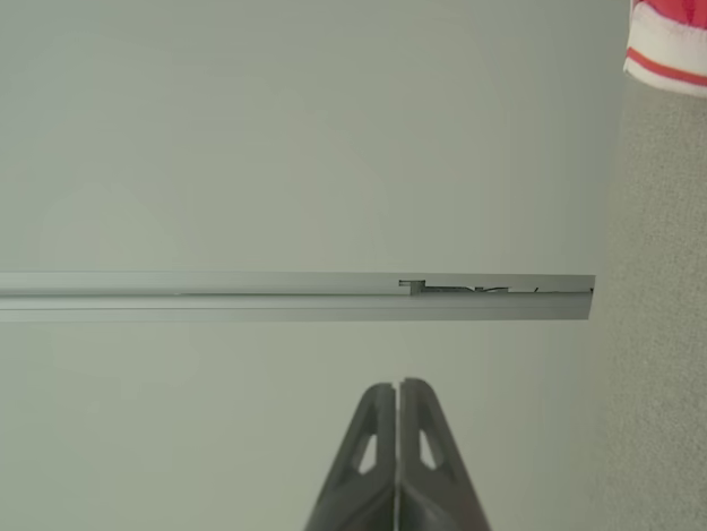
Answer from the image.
depth reading for the spot at pixel 669,302	0.27 m.
3D distance between the spot at pixel 534,86 and the spot at pixel 562,374	0.38 m.
depth of the spot at pixel 351,212	0.74 m.
the spot at pixel 421,345 or the spot at pixel 534,86 in front	The spot at pixel 534,86.
the spot at pixel 335,205 z-depth	0.74 m.
the spot at pixel 421,345 distance from the spot at pixel 669,302	0.53 m.
the spot at pixel 562,374 z-depth	0.77 m.
